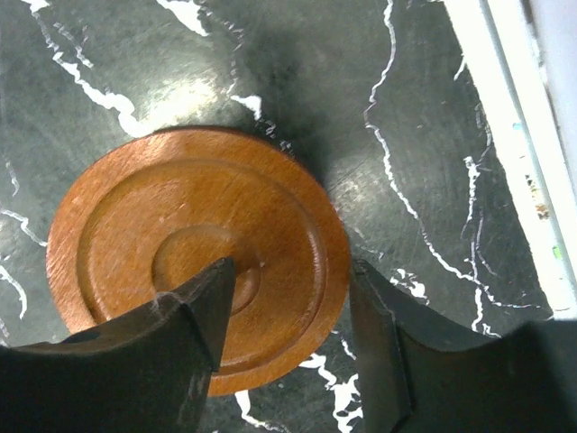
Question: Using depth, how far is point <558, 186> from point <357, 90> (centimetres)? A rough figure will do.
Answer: ~10 cm

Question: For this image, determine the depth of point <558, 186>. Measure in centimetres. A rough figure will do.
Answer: ~16 cm

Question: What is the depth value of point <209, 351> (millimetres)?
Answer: ~109 mm

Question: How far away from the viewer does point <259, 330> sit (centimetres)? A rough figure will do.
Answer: ~16 cm

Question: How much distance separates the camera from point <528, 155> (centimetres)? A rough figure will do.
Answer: ~15 cm

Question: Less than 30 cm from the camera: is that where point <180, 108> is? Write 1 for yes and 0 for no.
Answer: 1

